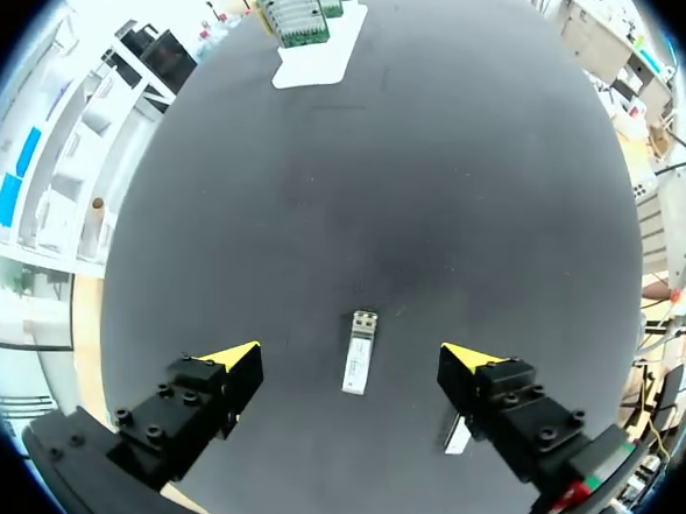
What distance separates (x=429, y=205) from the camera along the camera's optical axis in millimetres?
166

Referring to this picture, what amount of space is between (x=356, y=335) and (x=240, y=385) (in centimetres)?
8.7

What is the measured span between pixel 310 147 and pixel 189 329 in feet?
0.633

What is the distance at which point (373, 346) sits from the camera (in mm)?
154

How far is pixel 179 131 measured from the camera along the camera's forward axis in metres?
0.244

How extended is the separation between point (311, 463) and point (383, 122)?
0.287 m

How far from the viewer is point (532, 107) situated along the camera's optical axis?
6.45 inches

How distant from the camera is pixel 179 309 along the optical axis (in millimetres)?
188

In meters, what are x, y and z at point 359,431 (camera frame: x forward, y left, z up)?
(0.142, -0.011, -0.124)

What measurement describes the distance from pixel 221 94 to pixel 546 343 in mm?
435

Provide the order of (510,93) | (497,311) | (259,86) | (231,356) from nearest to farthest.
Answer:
1. (231,356)
2. (497,311)
3. (510,93)
4. (259,86)

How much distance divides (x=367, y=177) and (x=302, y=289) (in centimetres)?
9.6

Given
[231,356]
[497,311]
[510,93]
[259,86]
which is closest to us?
[231,356]

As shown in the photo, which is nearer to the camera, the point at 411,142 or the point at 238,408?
the point at 238,408

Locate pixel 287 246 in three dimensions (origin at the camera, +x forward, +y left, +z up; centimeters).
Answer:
(17.9, 4.2, 0.8)

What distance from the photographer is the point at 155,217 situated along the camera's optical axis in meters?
0.219

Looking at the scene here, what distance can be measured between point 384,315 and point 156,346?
22.9cm

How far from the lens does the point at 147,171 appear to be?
9.54 inches

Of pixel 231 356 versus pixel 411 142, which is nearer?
pixel 231 356

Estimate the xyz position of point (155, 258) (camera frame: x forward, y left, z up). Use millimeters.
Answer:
(207, 201, -1)

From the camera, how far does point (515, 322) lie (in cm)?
13.8

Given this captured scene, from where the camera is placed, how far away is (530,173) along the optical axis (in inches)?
6.09

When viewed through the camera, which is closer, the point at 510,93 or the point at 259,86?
the point at 510,93
